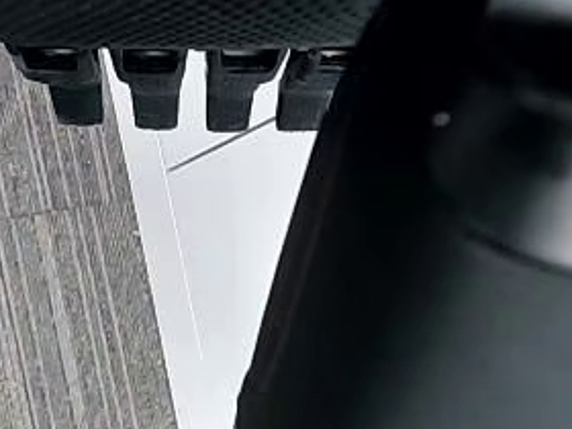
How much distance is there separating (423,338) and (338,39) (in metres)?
0.045

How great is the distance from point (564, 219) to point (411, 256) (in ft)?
0.034

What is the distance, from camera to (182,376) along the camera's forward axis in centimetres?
63.2

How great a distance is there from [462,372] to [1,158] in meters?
0.621

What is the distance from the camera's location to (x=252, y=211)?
1.575 feet

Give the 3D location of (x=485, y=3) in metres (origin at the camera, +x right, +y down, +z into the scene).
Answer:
(0.015, -0.016, 0.049)

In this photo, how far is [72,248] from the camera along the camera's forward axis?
0.619 meters

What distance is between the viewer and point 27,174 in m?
0.602

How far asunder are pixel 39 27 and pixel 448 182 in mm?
57

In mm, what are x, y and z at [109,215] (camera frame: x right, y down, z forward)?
(-193, 0, 646)

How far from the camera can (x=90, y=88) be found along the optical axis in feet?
0.402

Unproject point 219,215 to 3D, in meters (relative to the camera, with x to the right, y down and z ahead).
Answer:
(-0.057, 0.000, 0.520)

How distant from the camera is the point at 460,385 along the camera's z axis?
0.052 m

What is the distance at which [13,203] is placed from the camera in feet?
1.934

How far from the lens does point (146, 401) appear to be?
0.645 m

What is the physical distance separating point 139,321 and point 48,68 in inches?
22.65

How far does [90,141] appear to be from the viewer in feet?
2.113
